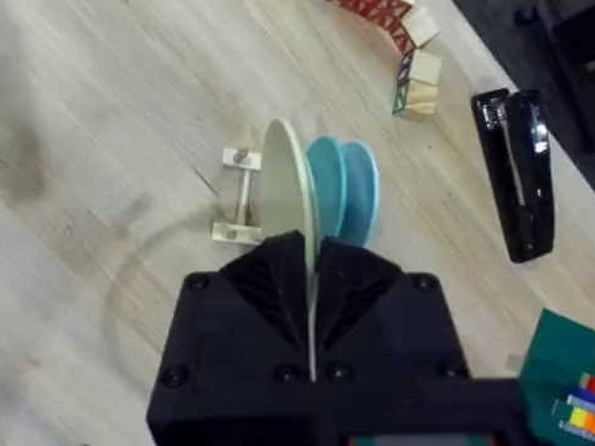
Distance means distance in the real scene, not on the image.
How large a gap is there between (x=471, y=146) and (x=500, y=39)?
1201 mm

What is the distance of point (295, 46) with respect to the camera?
17.01 inches

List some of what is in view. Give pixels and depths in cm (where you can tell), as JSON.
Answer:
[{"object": "cream plate", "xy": [284, 186]}, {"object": "dish rack", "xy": [241, 159], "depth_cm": 40.8}, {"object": "slotted turquoise plate", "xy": [342, 190], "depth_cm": 31.7}]

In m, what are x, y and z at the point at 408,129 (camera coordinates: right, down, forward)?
(0.113, -0.095, 0.457)

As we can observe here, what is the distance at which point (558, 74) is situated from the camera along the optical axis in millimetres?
1486

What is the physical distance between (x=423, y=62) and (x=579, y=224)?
26.1 cm

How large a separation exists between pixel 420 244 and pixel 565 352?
0.211 m

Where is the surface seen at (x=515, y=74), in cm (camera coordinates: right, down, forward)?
(71.3, -48.6, 146.1)

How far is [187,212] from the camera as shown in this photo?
16.32 inches

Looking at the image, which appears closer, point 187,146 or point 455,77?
point 187,146

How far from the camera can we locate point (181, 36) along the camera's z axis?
408mm

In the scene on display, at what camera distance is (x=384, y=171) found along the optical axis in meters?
0.452

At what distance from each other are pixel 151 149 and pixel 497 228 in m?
0.358

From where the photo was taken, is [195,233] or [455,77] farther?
[455,77]

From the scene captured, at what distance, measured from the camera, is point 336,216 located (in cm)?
31.9

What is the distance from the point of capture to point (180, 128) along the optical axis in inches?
16.21

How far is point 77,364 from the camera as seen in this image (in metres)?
0.398

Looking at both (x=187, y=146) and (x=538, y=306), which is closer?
(x=187, y=146)
